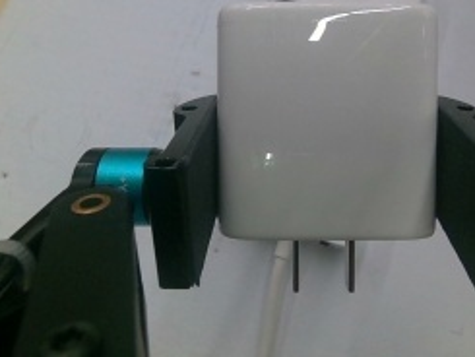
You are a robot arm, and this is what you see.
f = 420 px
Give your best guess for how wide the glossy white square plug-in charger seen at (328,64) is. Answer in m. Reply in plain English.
The span of the glossy white square plug-in charger seen at (328,64) from edge to edge is 0.049 m.
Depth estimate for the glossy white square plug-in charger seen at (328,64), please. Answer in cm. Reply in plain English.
The z-distance from the camera to the glossy white square plug-in charger seen at (328,64) is 9.5 cm.
